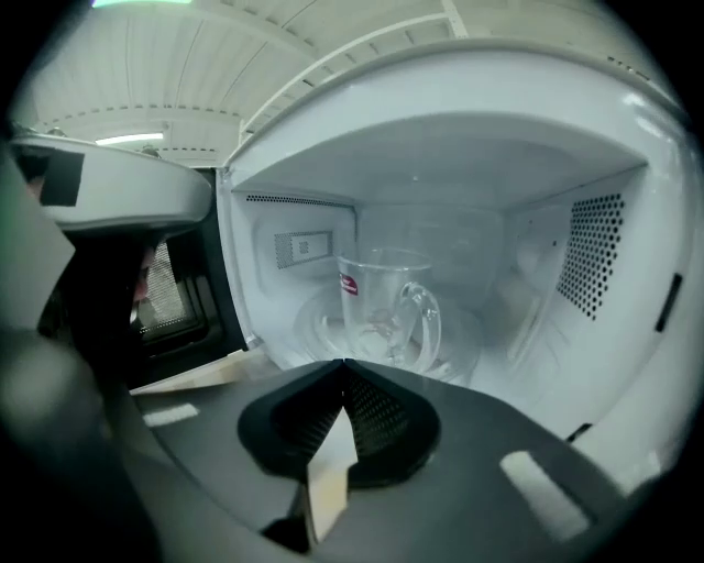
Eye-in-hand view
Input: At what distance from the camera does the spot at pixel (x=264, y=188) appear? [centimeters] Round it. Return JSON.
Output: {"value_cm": 16}
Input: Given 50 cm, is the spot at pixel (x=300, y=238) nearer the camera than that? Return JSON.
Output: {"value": true}
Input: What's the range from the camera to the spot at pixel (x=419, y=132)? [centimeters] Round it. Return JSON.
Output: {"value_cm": 5}
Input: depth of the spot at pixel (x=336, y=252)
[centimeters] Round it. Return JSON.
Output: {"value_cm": 35}
